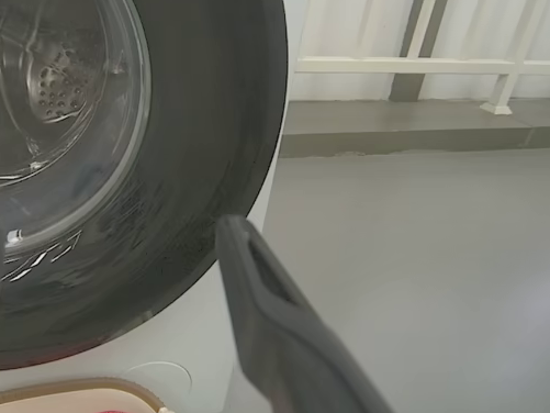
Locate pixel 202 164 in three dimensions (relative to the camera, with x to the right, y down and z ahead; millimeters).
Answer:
(-59, -34, 448)

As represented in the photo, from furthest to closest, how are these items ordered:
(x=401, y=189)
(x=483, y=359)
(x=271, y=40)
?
1. (x=401, y=189)
2. (x=483, y=359)
3. (x=271, y=40)

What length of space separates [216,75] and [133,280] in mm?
198

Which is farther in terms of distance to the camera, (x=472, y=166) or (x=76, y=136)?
(x=472, y=166)

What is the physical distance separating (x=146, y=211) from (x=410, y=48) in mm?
1483

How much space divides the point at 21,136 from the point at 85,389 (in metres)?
0.274

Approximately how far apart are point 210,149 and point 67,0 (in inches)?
6.54

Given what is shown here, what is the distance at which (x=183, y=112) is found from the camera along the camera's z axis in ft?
1.402

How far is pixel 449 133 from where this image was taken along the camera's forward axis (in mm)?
1768

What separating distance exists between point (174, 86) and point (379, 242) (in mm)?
868

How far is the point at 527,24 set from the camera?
5.896 feet

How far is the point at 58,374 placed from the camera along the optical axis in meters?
0.553

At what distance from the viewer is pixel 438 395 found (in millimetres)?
863

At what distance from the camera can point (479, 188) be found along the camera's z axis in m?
1.507

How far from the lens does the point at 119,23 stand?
0.393 metres

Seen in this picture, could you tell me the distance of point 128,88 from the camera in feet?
1.402

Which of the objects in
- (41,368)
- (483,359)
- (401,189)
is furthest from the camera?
(401,189)

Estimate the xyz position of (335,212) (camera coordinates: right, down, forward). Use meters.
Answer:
(0.130, 0.013, 1.318)

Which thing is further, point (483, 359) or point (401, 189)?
point (401, 189)

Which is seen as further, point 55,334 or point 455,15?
point 455,15

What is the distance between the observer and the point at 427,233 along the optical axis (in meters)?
1.283

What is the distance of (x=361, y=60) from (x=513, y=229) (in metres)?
0.614

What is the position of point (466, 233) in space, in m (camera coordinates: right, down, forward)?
(0.392, 0.053, 1.297)
